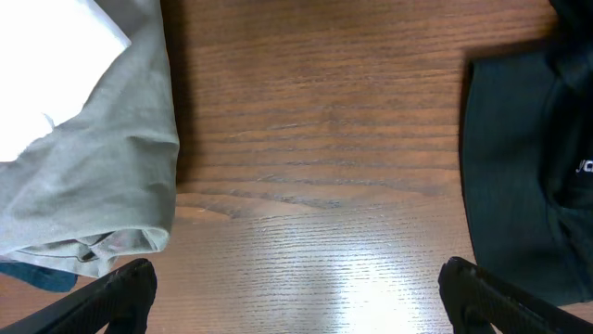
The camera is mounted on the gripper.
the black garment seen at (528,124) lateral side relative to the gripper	Right.
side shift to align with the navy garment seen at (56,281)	Left 20.4cm.
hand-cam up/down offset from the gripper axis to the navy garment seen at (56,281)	Down 12.5cm.
